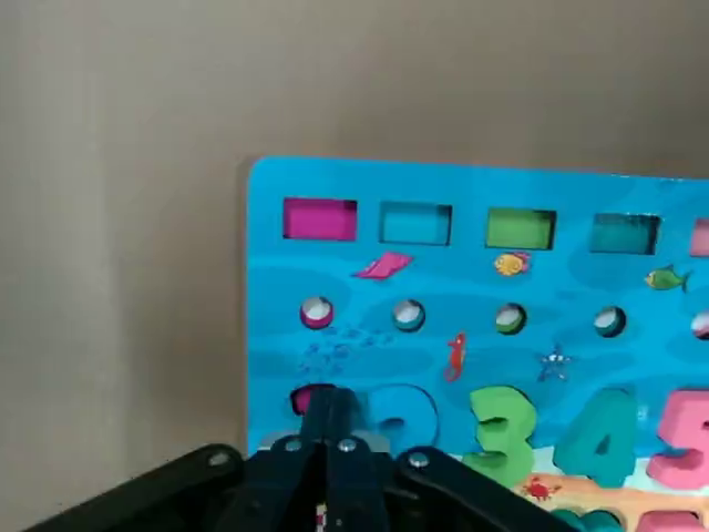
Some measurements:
For the point at (291, 477) and the point at (117, 349), whose distance to the camera is larger?
point at (117, 349)
How much depth separates the point at (423, 478) from the point at (316, 123)? [cm] Leave out the unit.
4.8
what depth is the point at (170, 471) at
[cm] Leave out the unit.
9.9
